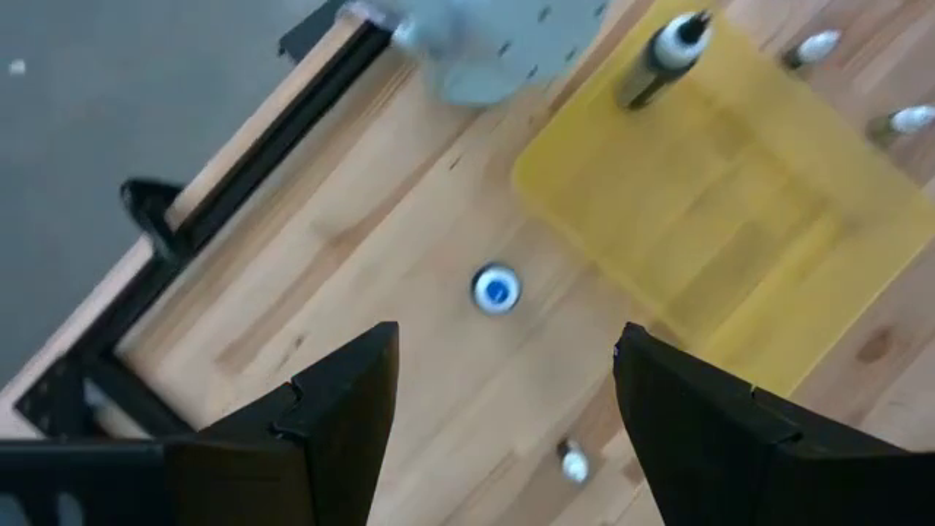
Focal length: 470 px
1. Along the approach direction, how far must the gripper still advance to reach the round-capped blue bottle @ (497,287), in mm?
267mm
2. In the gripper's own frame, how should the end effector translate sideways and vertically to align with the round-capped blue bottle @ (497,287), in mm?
right: 10mm / down: 93mm
